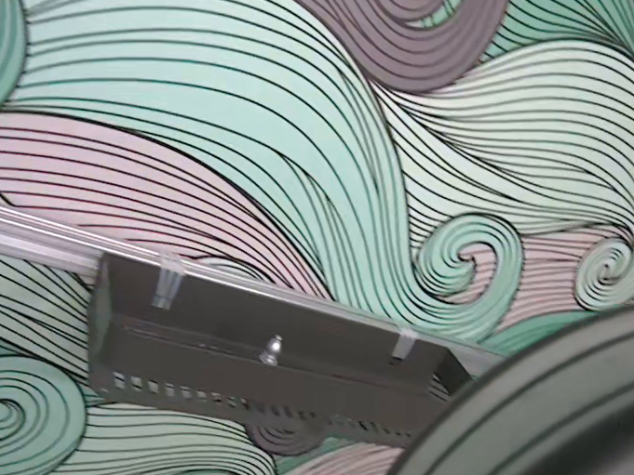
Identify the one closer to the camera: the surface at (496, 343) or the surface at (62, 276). the surface at (62, 276)
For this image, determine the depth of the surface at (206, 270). 61.5 cm
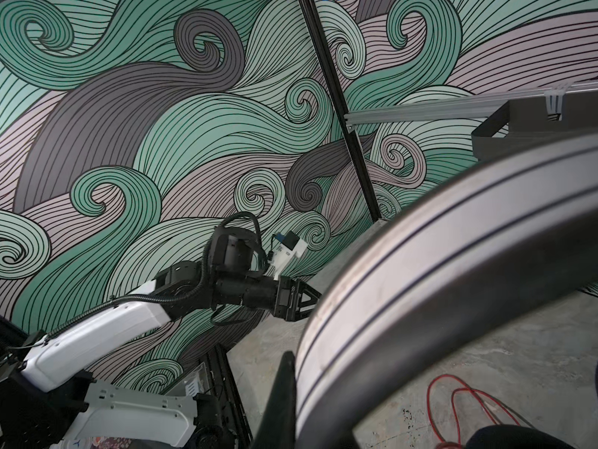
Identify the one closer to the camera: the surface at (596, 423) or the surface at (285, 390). the surface at (285, 390)
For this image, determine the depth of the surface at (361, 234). 103.8 cm
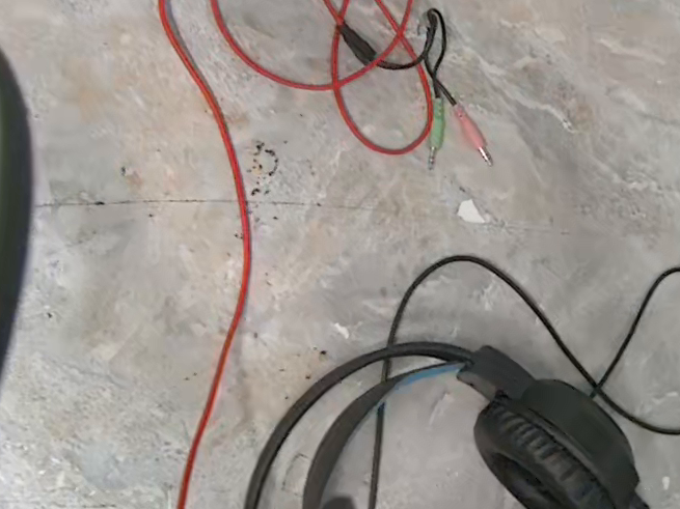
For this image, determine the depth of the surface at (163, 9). 45.6 cm
